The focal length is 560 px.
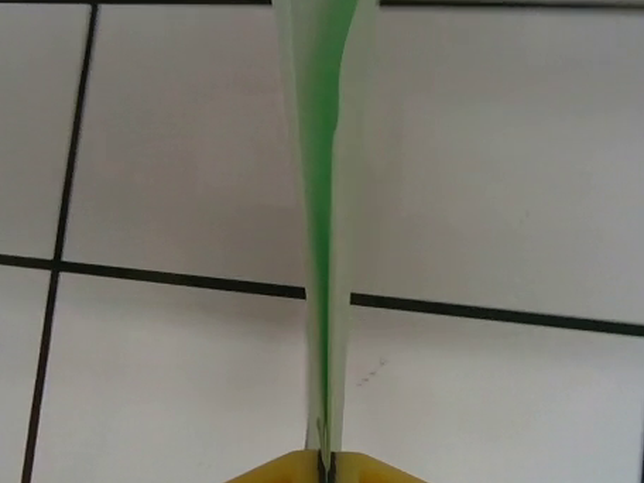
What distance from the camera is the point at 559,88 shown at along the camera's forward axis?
17.8 cm

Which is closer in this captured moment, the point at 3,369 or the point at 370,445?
the point at 370,445

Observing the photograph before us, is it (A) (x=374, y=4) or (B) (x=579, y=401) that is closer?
(B) (x=579, y=401)

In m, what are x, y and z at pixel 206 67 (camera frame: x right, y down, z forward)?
(-0.040, -0.061, 0.200)

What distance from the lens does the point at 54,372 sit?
194mm

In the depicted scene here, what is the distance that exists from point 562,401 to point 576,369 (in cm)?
1.1

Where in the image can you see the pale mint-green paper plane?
(322, 147)

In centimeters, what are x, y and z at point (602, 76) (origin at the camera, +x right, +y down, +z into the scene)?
(8.7, -5.1, 17.6)

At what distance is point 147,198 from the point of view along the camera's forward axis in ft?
0.646

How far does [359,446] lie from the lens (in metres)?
0.173

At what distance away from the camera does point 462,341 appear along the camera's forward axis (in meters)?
0.172

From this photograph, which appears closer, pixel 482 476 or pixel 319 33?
pixel 482 476

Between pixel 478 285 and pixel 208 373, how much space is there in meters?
0.092

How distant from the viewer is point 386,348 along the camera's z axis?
176 millimetres

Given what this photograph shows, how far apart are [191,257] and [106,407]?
0.060 meters

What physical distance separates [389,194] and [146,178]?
0.085m

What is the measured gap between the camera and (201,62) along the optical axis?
0.201 m

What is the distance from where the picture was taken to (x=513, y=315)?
171 mm
